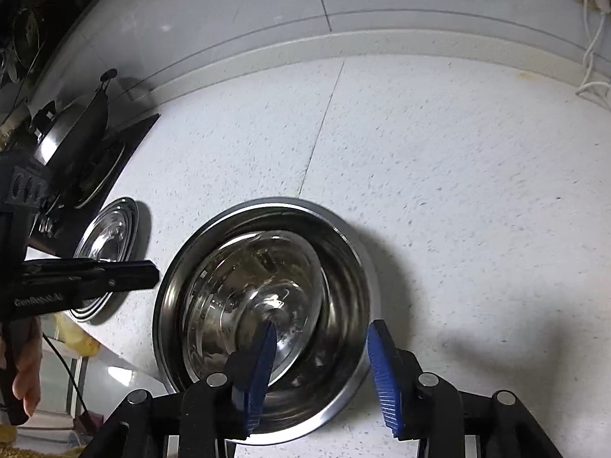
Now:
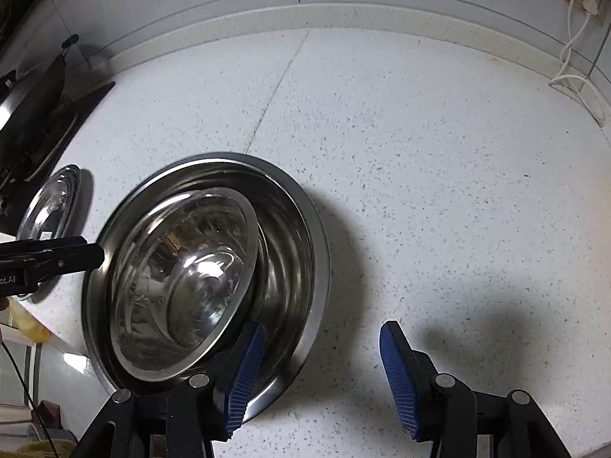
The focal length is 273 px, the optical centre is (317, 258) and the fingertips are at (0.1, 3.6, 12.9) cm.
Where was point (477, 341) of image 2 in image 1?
[511, 361]
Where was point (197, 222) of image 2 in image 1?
[262, 261]
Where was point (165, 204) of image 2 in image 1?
[231, 243]
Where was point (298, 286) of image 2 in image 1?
[355, 318]
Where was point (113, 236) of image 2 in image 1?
[181, 269]
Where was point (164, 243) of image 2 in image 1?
[232, 278]
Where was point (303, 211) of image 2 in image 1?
[356, 248]
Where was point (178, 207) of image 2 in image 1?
[243, 246]
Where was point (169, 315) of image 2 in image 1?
[237, 342]
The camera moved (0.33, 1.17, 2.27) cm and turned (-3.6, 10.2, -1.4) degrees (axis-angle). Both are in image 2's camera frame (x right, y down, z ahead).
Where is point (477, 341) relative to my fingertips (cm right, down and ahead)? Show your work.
In image 1: (511, 361)
Lens distortion: too large to triangulate
Depth ≈ 14.3 cm
Right of the camera ≈ 10.0 cm
Down from the camera ≈ 5.2 cm
Offset = (right, down, depth) - fingertips = (10.0, 5.2, 14.3) - (0.1, 3.6, 12.9) = (9.9, 1.6, 1.4) cm
Would the fingertips close on that exact spot? no
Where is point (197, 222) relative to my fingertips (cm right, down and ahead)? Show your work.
In image 1: (262, 261)
Lens distortion: too large to triangulate
Depth ≈ 15.5 cm
Right of the camera ≈ -7.4 cm
Down from the camera ≈ -2.2 cm
Offset = (right, down, depth) - fingertips = (-7.4, -2.2, 15.5) - (0.1, 3.6, 12.9) = (-7.5, -5.8, 2.6) cm
Would the fingertips close on that exact spot? no
